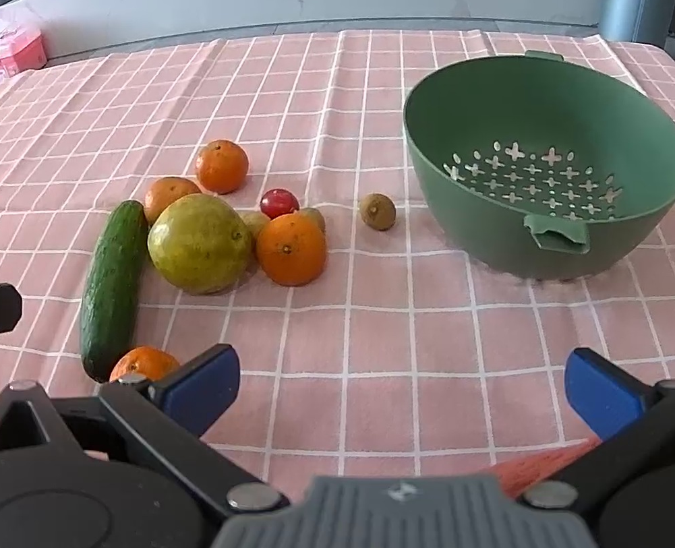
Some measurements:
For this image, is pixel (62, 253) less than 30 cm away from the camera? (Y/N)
N

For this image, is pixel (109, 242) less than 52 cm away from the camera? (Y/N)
Y

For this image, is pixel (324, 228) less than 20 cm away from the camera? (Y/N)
N

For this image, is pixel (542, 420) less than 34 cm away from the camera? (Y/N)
Y

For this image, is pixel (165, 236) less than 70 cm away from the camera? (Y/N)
Y

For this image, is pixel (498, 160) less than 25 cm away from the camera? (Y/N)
N

